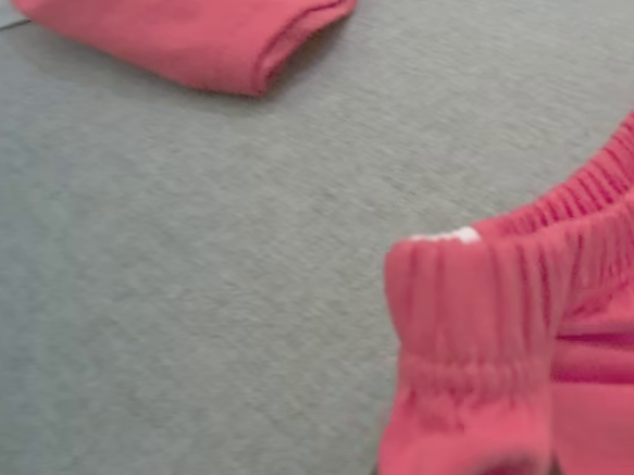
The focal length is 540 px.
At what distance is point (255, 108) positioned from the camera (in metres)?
0.19

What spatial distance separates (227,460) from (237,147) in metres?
0.10

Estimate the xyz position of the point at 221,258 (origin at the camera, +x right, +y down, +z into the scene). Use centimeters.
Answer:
(-2.3, 0.6, 14.5)

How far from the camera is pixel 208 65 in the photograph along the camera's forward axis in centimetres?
19.5

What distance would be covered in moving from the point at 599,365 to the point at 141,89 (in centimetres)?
18.3

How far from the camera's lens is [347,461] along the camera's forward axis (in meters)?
0.10

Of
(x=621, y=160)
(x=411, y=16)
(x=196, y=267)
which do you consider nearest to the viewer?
(x=621, y=160)

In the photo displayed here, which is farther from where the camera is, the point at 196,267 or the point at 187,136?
the point at 187,136

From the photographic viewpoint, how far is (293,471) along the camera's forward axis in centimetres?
9.9

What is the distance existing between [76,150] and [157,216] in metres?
0.05

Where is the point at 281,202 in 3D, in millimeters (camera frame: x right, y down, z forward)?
(-9, -9, 156)

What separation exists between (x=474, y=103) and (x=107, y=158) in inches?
4.54

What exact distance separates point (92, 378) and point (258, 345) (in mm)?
34

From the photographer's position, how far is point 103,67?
234 millimetres

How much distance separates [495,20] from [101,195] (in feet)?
0.53

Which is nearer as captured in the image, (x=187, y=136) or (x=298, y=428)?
(x=298, y=428)

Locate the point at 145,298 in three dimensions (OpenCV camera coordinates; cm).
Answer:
(-3.9, 1.5, 14.0)

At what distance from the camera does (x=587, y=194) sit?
4.70 inches

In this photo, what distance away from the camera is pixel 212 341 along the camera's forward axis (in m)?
0.13

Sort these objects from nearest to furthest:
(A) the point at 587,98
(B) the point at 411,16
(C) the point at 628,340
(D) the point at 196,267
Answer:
(C) the point at 628,340 → (D) the point at 196,267 → (A) the point at 587,98 → (B) the point at 411,16

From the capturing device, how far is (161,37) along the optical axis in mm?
204

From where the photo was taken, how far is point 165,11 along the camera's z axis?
0.20 metres

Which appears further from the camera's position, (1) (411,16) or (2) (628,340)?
(1) (411,16)
